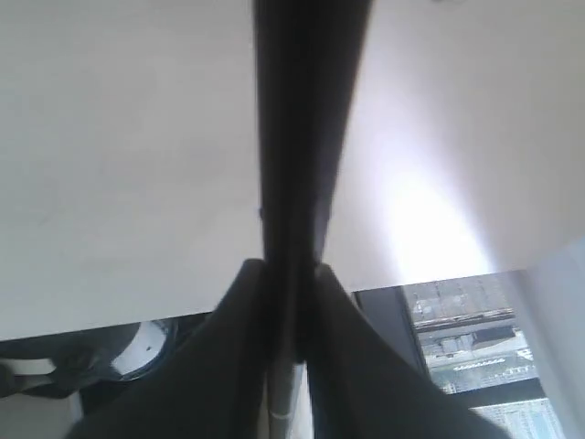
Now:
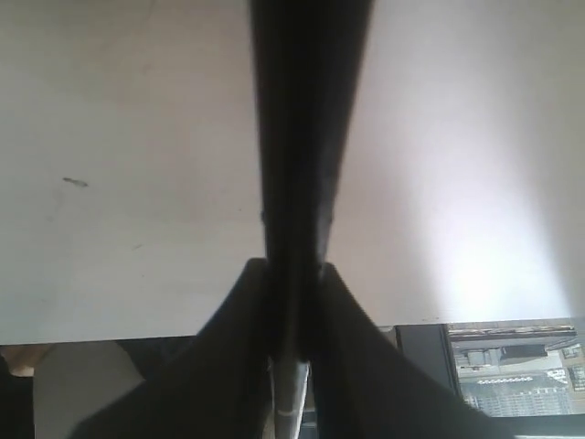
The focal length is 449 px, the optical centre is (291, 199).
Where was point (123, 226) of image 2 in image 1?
[33, 200]
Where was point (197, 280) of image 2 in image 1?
[122, 256]
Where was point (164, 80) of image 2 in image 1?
[30, 51]
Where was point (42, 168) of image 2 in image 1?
out of view
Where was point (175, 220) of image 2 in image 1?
[82, 192]
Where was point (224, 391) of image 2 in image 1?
on the gripper
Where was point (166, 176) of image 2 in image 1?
[60, 146]
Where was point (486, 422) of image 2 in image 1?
on the gripper
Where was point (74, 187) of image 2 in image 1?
out of view
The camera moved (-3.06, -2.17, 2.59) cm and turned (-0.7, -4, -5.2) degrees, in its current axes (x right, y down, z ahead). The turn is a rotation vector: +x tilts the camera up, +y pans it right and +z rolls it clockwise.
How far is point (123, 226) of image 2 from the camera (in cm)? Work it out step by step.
In image 1: (33, 200)
Lens distortion: small
With the camera's turn undone = (33, 200) rotated by (0.7, 4, 5.2) degrees = (74, 173)
Parallax in y = 173 - 226 = -53 px
Pixels from centre = 173 - 199 = -26 px
Depth = (focal length * move down - pixels from centre * move ahead) / parallax = (449 * (-2.17) - (-26) * 2.59) / (-53) = (-974.33 - (-67.34)) / (-53) = -906.99 / (-53) = 17.1 cm
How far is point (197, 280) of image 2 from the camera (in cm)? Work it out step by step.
In image 1: (122, 256)
Lens distortion: small
With the camera's turn undone = (122, 256) rotated by (0.7, 4, 5.2) degrees = (153, 235)
Parallax in y = 235 - 280 = -45 px
Pixels from centre = 235 - 199 = 36 px
Depth = (focal length * move down - pixels from centre * move ahead) / parallax = (449 * (-2.17) - 36 * 2.59) / (-45) = (-974.33 - 93.24) / (-45) = -1067.57 / (-45) = 23.7 cm
